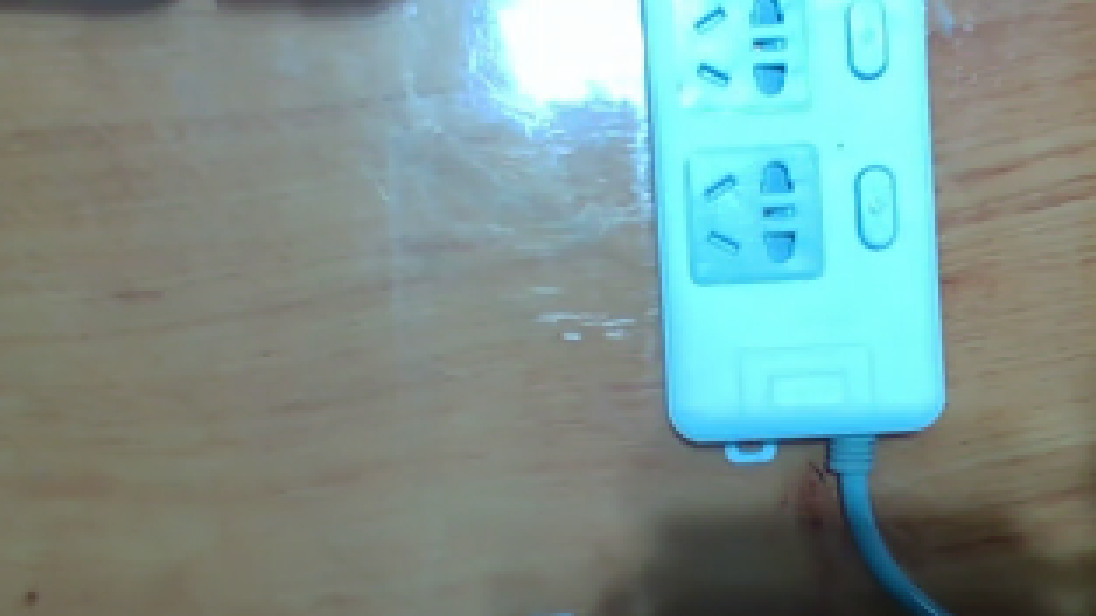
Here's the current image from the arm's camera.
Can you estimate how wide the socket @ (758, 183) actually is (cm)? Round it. About 3 cm across.
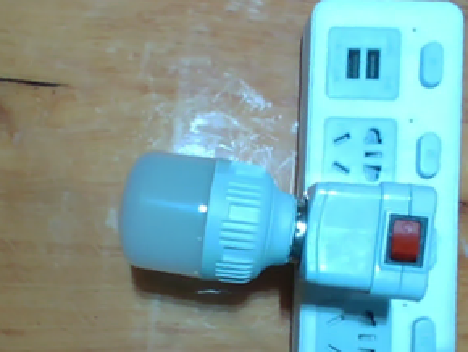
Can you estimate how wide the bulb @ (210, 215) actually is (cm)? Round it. About 5 cm across.
